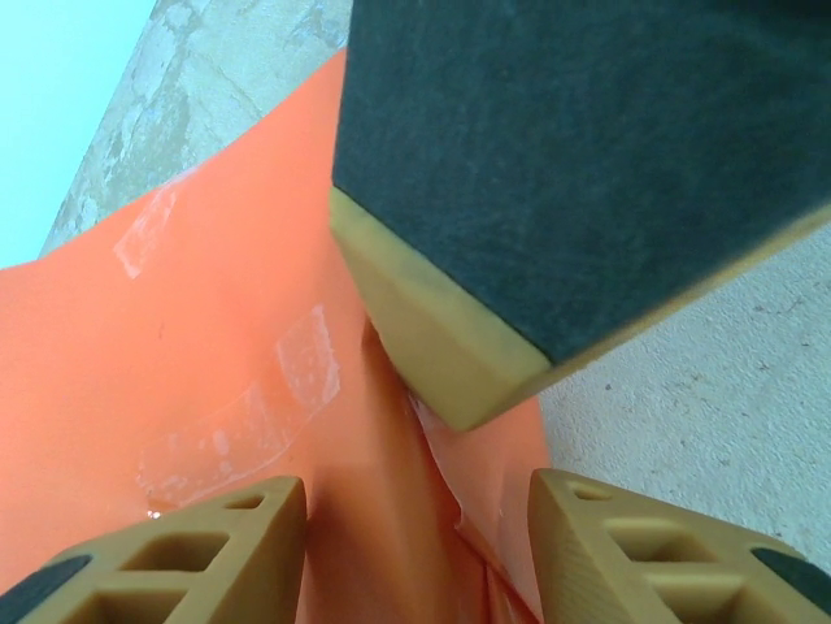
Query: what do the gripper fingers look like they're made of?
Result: tan plastic
Query: What is the forward (approach-axis) distance from the jaw tips to the point at (196, 299) in centimetres?
Result: 4.5 cm
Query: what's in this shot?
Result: A close view of a creased orange sheet with clear tape on it, lying on a mottled grey surface, with tan gripper fingers at the bottom and a dark-faced tan block at upper right.
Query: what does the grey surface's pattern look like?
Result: mottled and speckled
Query: What's the left-right separation from the fingertips to the point at (196, 299) in centimetres?
Result: Left: 5.5 cm
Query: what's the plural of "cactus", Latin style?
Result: cacti
